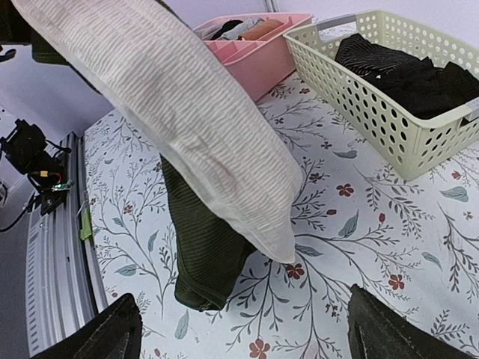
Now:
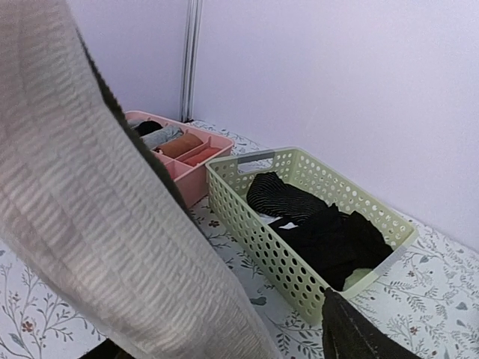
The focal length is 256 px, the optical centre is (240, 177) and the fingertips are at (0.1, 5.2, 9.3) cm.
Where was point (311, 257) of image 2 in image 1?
[399, 100]
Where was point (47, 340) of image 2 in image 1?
[143, 215]
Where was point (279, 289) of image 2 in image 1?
[371, 142]
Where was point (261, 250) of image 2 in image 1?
[353, 105]
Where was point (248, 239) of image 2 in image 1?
[340, 98]
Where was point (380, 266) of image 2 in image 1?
[474, 101]
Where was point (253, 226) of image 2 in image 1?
[340, 80]
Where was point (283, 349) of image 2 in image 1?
[372, 204]
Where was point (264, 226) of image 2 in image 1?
[349, 74]
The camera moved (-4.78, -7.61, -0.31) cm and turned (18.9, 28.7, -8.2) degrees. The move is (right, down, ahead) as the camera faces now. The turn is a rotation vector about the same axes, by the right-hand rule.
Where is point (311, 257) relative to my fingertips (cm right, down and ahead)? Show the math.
Same point in image 1: (399, 100)
Lens distortion: too large to triangulate
Depth ≈ 29.2 cm
Right of the camera ≈ 8.6 cm
Down from the camera ≈ 9.7 cm
From the fingertips = (right, down, depth) - fingertips = (8.6, 9.7, 29.2) - (0.1, 5.2, 9.3) = (8.5, 4.5, 19.9) cm
Between the fingers? no
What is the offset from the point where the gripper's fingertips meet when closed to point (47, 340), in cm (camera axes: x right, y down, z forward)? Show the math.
Same point in image 1: (143, 215)
Lens distortion: too large to triangulate
Depth ≈ 18.4 cm
Right of the camera ≈ -21.2 cm
Down from the camera ≈ 17.9 cm
From the fingertips = (right, down, depth) - fingertips = (-21.2, 17.9, 18.4) - (0.1, 5.2, 9.3) = (-21.3, 12.7, 9.1) cm
Between the fingers? no
